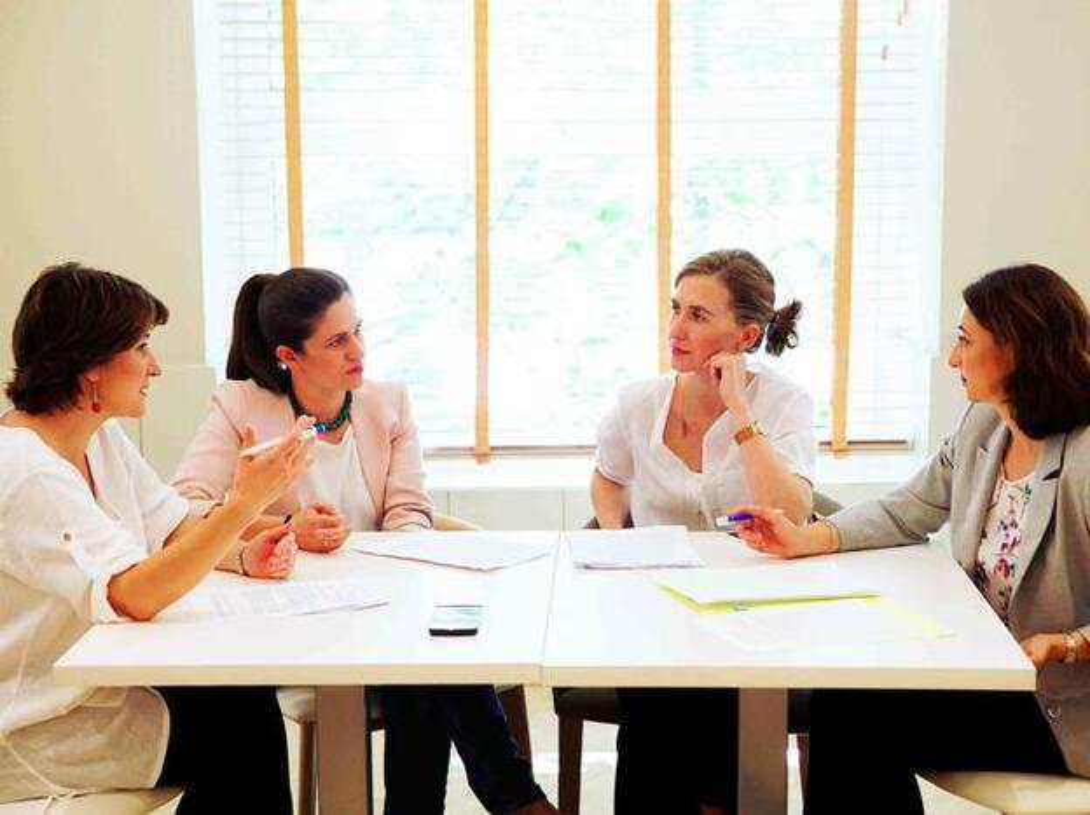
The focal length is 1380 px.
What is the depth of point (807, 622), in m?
1.941
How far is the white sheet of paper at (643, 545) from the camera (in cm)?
242.4
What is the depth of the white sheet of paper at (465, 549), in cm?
246.1
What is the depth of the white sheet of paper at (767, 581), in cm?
216.6
